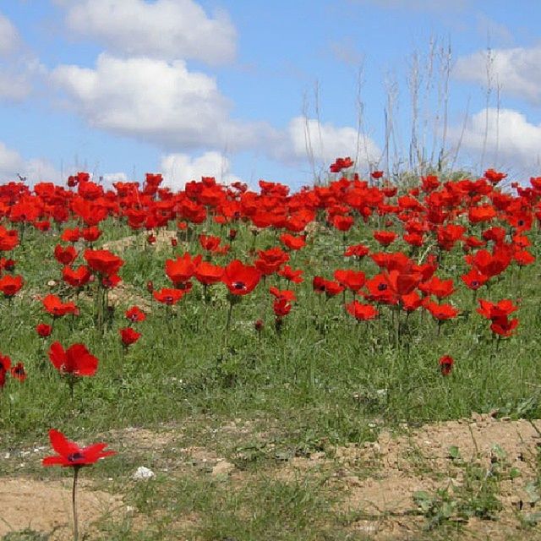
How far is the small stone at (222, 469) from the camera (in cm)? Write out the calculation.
Edge pixels: (211, 469), (234, 466)
Real size ≈ 10.5 cm
Apparent size = √((234 − 211)² + (469 − 466)²) = 23 px
Focal length ≈ 960 px
Distance from the camera = focal length × real size / apparent size = 960 × 10.5 / 23 = 438.3 cm
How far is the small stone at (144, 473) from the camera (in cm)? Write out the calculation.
Edge pixels: (132, 474), (154, 475)
Real size ≈ 10.0 cm
Apparent size = √((154 − 132)² + (475 − 474)²) = 22 px
Distance from the camera = focal length × real size / apparent size = 960 × 10.0 / 22 = 436.4 cm
